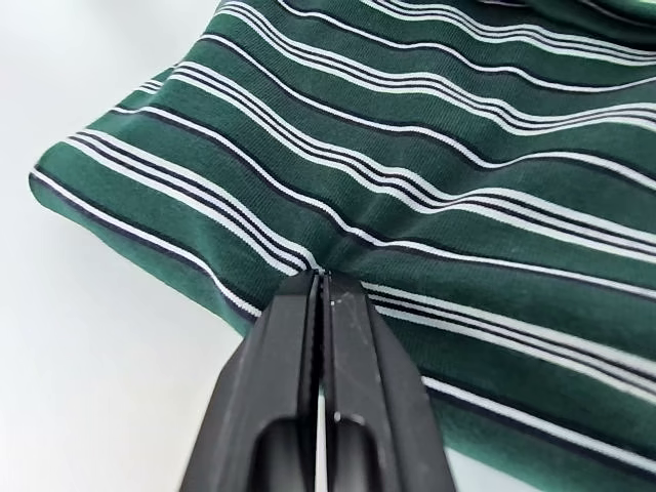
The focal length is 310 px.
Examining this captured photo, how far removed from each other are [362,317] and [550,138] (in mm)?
85

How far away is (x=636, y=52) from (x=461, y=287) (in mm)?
113

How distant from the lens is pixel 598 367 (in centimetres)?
6.9

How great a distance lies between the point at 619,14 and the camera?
108 millimetres

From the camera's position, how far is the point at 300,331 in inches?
2.44

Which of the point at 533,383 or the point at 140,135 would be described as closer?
the point at 533,383

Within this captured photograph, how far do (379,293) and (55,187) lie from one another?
11.0 centimetres

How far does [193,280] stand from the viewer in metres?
0.092

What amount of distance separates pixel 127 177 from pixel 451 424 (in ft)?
0.392

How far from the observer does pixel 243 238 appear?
95 millimetres

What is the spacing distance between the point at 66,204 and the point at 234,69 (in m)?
0.075

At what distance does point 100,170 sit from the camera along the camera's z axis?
102 millimetres

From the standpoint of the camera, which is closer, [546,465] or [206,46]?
[546,465]

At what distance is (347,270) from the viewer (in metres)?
0.093

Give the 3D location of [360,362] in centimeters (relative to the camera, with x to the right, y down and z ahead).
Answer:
(0.5, 1.8, 5.7)

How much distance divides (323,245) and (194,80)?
0.079 meters

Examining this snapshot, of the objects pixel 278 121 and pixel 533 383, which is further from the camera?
pixel 278 121

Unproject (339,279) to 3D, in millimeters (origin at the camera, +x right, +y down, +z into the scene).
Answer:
(2, 4, 76)

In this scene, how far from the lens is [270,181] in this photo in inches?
4.05

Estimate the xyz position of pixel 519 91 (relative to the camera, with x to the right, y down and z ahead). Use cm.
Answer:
(6.7, -6.1, 11.0)

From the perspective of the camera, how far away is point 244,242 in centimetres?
9.4
